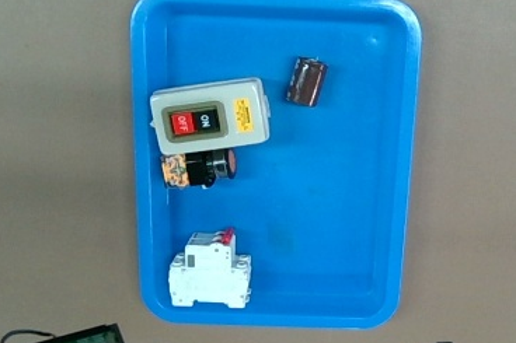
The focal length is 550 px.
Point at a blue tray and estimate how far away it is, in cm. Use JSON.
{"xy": [314, 203], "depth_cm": 56.1}
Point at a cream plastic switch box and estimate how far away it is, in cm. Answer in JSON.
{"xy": [208, 116], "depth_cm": 48.2}
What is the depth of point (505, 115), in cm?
54.0
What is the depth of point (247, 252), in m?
0.574
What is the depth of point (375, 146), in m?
0.546
